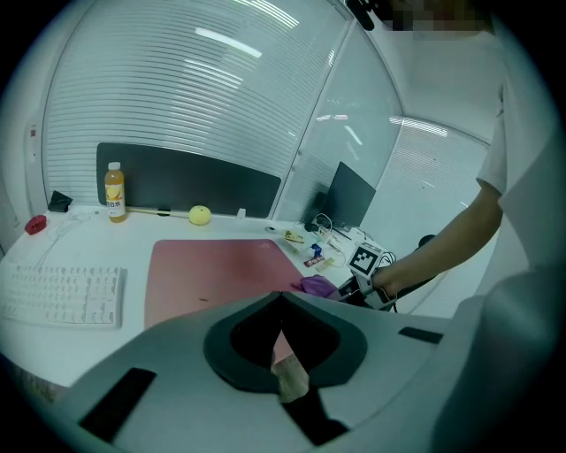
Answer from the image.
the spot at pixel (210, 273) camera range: 32 centimetres
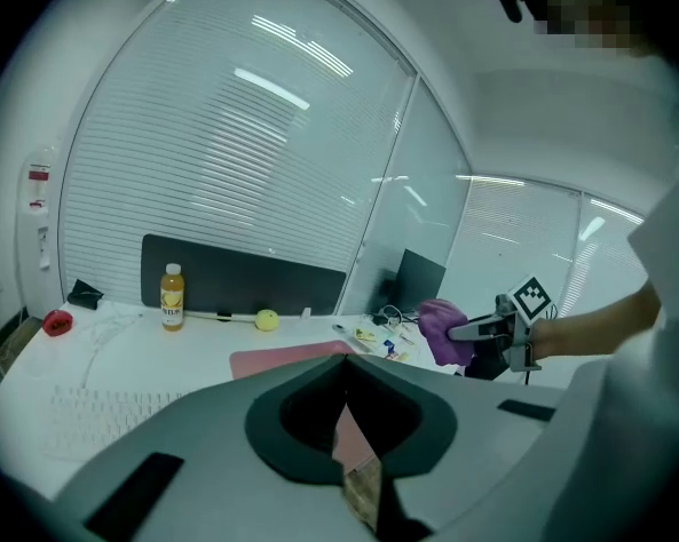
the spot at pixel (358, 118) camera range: 62 centimetres
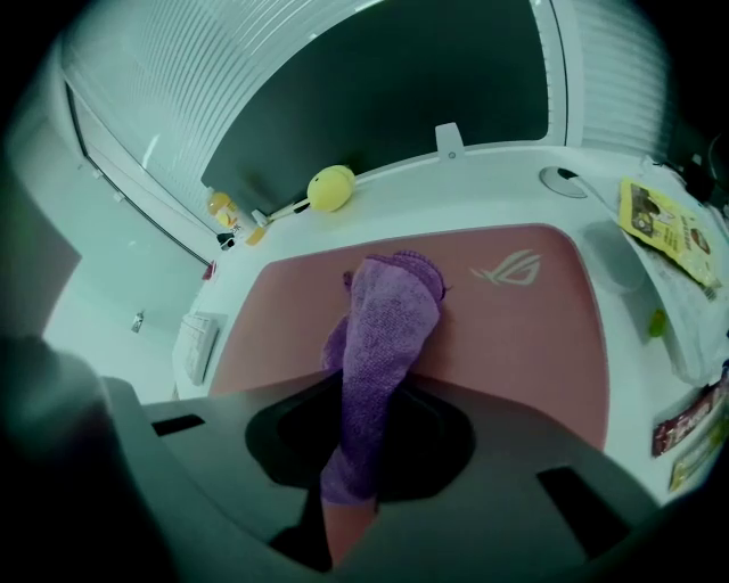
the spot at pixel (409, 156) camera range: 24 centimetres
